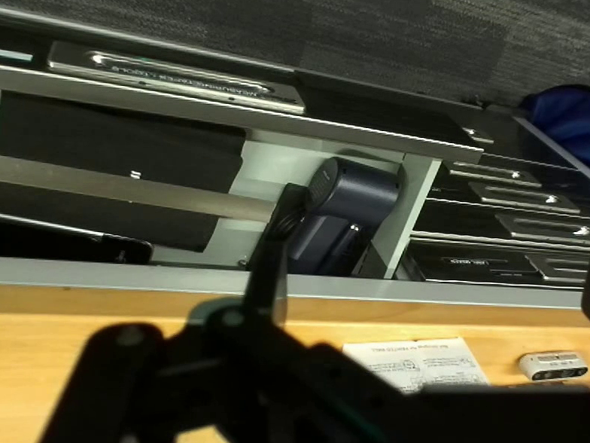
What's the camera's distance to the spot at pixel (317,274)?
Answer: ~26.2 inches
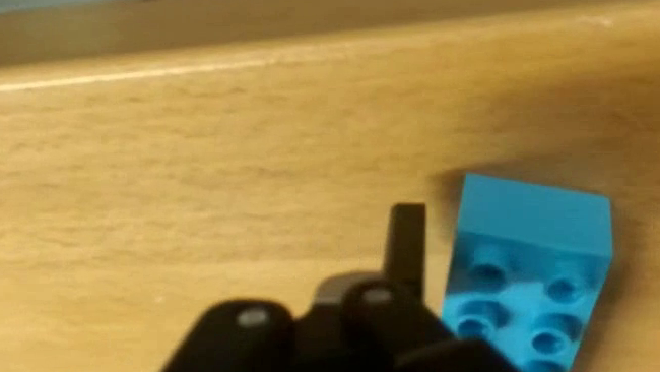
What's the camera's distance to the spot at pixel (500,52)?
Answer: ~5.7 inches
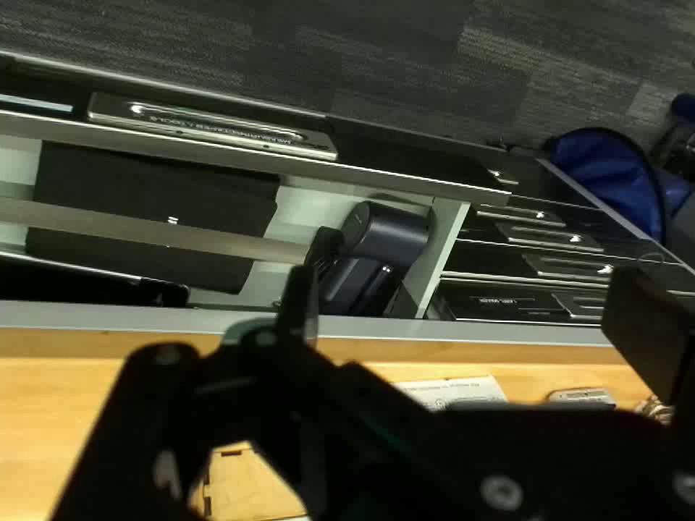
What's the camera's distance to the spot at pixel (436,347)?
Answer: ~25.2 inches
